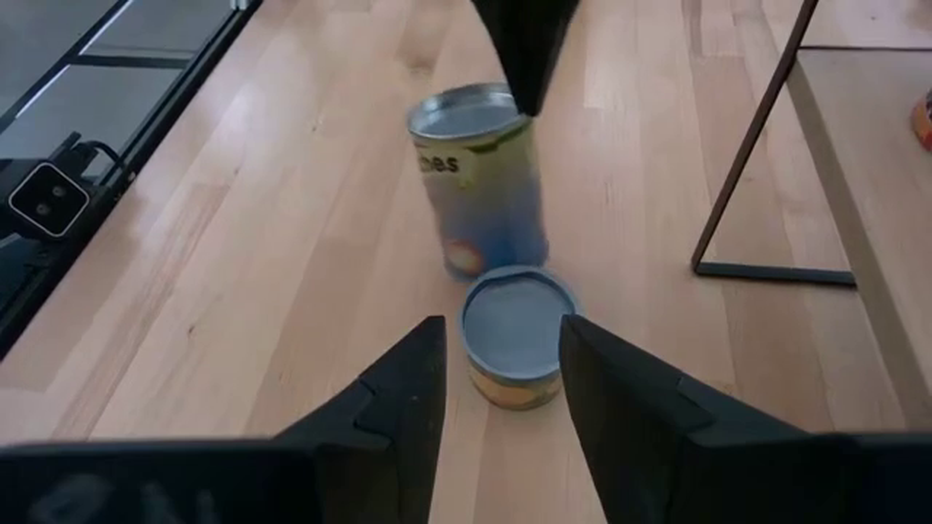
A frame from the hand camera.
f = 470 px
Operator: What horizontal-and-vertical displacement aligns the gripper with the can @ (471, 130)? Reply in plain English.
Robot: 8 mm left and 34 mm up.
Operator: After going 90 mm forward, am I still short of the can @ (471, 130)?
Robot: Yes
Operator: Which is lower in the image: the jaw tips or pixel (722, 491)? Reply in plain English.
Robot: In the image, pixel (722, 491) appears lower than the jaw tips.
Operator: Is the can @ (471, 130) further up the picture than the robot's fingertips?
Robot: Yes.
